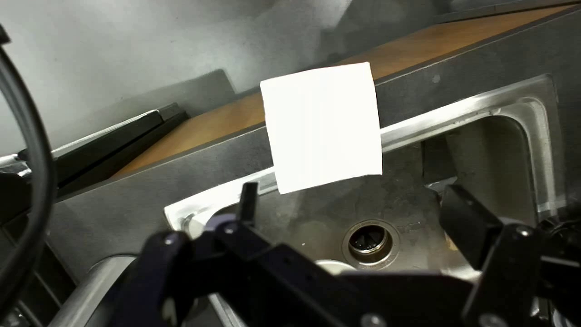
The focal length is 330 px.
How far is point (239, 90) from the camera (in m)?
1.225
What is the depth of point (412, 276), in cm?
9.6
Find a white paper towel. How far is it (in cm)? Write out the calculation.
Pixel: (319, 100)
Endpoints: (313, 69), (334, 181)
Size in the image = √((334 - 313)² + (181 - 69)²) = 114 px
True size ≈ 15.0 cm
Depth = focal length × true size / size in the image = 330 × 15.0 / 114 = 43.4 cm
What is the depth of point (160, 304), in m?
0.081
